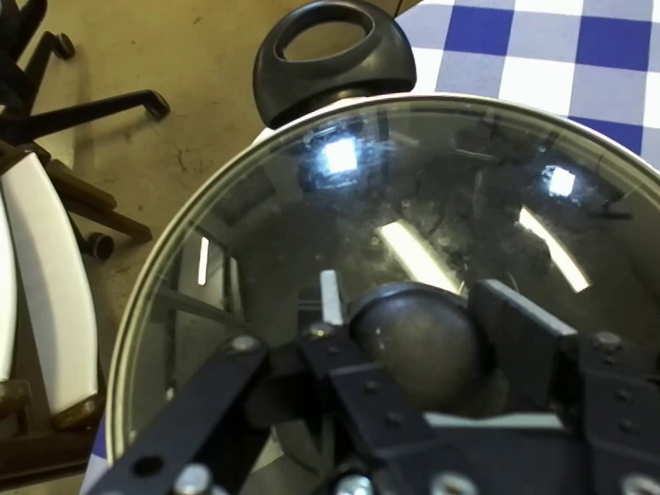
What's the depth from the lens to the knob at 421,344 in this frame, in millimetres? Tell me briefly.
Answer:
149 mm or so.
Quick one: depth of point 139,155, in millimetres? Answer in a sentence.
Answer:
Its depth is about 1244 mm.
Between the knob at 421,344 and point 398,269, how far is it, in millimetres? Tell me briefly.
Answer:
Around 67 mm, point to point.
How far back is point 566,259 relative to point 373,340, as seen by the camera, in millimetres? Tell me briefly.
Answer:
Something like 62 mm.
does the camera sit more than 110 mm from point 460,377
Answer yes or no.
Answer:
Yes.
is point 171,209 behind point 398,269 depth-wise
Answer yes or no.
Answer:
Yes.
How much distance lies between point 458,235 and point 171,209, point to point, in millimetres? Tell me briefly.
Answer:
Roughly 1055 mm in a straight line.
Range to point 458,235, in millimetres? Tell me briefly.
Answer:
Close to 215 mm.
